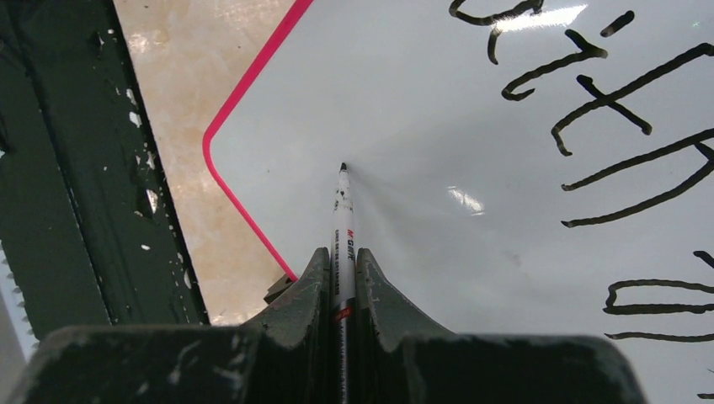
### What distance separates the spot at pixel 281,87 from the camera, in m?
0.184

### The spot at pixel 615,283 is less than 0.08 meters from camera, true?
No

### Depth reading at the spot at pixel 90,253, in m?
0.269

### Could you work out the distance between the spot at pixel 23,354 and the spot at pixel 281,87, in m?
0.284

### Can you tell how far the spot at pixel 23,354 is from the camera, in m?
0.268

